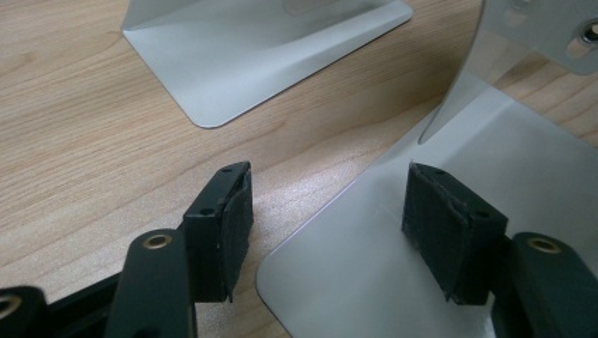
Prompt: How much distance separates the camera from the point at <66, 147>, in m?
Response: 0.123 m

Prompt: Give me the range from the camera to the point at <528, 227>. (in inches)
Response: 4.3 in

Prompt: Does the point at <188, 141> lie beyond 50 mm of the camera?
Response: yes

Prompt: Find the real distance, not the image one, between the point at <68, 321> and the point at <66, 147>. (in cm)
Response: 9.2 cm

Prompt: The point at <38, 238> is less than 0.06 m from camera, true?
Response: no

